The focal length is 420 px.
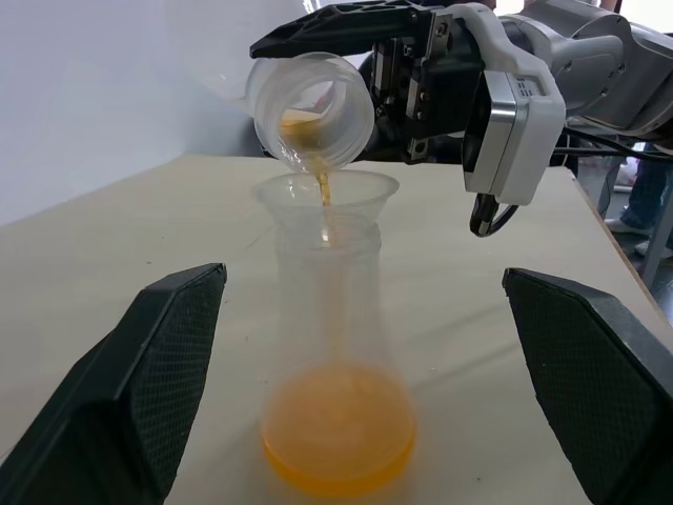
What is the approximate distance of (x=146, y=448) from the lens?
6.2 centimetres

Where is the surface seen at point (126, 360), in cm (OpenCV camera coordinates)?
(-3.1, 1.6, 6.1)

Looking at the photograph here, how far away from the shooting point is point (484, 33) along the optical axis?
17.5 cm

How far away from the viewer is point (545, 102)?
14.6cm

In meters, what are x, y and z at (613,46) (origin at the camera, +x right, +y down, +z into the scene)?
(0.152, -0.113, 0.224)

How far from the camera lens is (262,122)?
192mm

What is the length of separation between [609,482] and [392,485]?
0.525 feet

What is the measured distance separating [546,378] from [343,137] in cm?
14.5

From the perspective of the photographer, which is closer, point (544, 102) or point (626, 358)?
point (626, 358)

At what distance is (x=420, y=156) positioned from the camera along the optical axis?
0.21 m

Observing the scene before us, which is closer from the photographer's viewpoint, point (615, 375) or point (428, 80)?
point (615, 375)

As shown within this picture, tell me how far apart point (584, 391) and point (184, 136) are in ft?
2.83

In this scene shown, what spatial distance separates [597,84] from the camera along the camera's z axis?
0.23 metres

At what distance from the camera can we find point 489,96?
15.7cm

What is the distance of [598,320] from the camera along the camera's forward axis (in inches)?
2.71

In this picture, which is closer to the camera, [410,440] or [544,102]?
[544,102]

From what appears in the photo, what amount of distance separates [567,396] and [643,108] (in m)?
0.26
